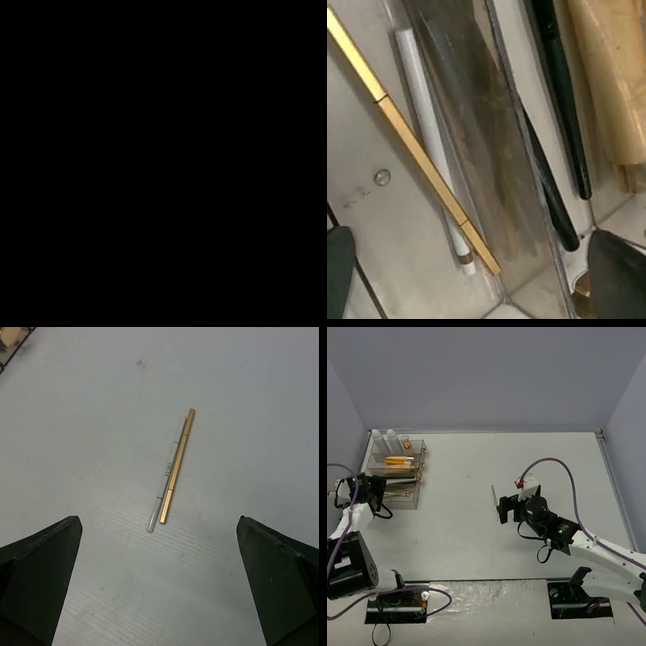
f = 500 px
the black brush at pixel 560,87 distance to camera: 26.6 cm
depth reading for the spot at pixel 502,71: 18.1 cm
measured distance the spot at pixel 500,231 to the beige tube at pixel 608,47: 11.1 cm
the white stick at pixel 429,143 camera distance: 23.1 cm
